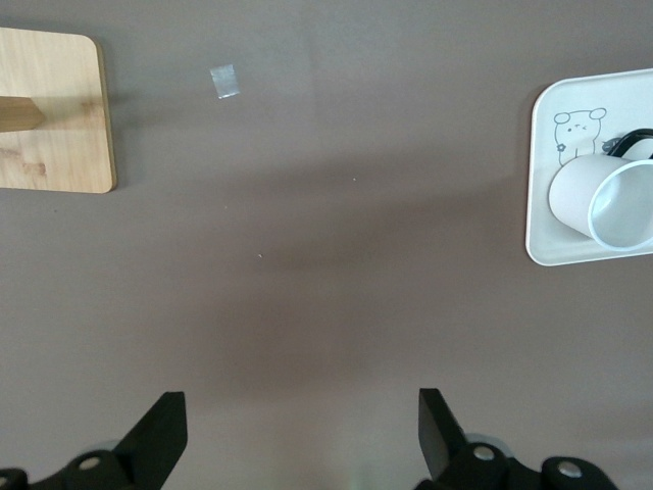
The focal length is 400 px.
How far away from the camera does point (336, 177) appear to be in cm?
45.8

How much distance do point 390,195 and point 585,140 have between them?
0.234 metres

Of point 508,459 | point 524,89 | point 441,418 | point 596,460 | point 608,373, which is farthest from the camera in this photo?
point 596,460

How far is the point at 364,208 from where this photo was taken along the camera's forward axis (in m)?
0.472

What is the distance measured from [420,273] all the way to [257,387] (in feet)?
0.908

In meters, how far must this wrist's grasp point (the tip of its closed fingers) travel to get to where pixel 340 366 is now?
0.398

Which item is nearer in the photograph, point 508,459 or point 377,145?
point 508,459

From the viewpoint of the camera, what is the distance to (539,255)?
498mm

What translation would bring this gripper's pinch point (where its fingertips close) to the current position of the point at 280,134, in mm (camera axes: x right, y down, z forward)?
(-45, -190, 274)

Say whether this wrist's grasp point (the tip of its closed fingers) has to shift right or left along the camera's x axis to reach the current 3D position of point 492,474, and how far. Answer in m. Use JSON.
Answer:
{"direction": "right", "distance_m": 0.050}

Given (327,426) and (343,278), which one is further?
(327,426)

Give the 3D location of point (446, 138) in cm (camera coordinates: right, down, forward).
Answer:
(13.2, -12.6, 44.9)

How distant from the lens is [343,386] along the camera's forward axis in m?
0.560

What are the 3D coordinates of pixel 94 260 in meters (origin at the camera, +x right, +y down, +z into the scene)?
(-0.288, 0.014, 0.480)

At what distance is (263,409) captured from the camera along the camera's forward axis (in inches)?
22.37

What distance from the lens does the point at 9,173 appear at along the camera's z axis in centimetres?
43.0

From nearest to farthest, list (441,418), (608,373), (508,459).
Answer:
(508,459), (441,418), (608,373)

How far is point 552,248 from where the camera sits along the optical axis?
49.6cm

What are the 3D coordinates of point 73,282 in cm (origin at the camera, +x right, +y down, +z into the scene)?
(-31.9, 4.1, 48.8)

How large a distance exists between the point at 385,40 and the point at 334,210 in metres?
0.190

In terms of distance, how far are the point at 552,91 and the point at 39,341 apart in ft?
2.293

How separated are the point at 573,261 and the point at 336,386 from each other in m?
0.357

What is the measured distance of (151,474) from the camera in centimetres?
12.1

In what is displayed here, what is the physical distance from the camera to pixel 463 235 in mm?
490

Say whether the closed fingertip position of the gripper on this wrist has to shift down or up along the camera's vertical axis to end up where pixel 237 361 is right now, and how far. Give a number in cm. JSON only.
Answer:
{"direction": "down", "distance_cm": 9.1}

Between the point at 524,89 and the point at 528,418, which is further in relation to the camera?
the point at 528,418

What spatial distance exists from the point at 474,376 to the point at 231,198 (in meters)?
0.416
